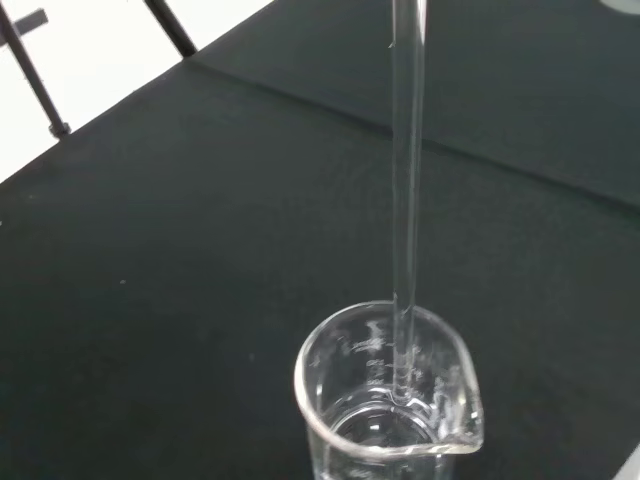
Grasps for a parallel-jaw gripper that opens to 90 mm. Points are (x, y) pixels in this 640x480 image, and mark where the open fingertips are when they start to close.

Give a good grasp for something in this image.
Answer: [[275, 404], [497, 415]]

